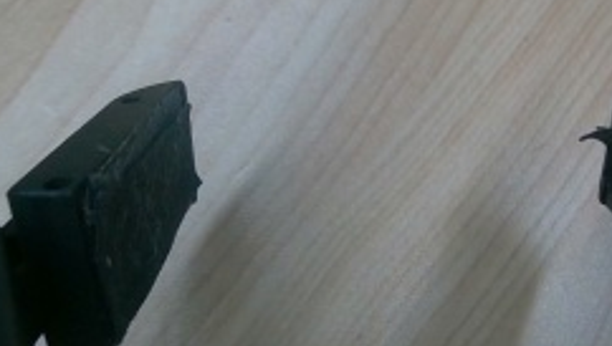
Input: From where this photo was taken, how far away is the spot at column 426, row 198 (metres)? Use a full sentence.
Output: From the lens, the spot at column 426, row 198 is about 0.117 m away.
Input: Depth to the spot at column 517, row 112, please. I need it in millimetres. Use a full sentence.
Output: The spot at column 517, row 112 appears at a camera distance of 124 mm.
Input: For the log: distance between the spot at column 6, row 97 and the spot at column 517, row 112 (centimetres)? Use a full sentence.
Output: The actual distance between the spot at column 6, row 97 and the spot at column 517, row 112 is close to 11.4 cm.
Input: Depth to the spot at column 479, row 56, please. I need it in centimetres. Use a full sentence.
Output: The camera is separated from the spot at column 479, row 56 by 12.9 cm.
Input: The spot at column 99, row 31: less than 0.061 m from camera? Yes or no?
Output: No.
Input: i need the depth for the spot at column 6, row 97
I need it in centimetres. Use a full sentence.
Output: The spot at column 6, row 97 is at a depth of 12.5 cm.
